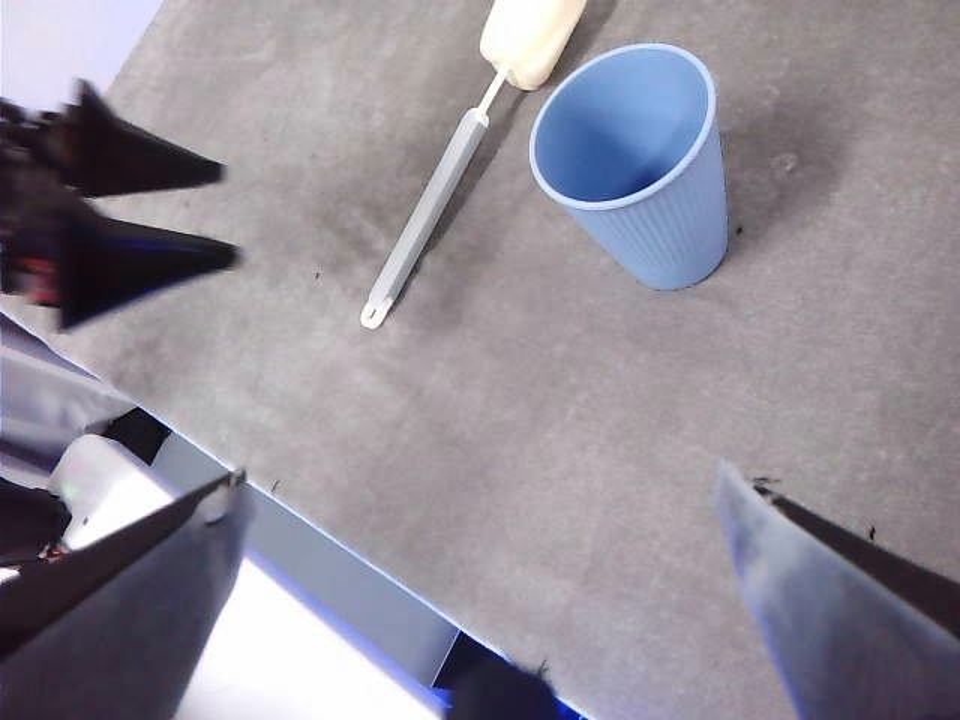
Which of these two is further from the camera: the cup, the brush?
brush
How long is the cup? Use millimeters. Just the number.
116
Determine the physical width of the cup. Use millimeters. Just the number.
80
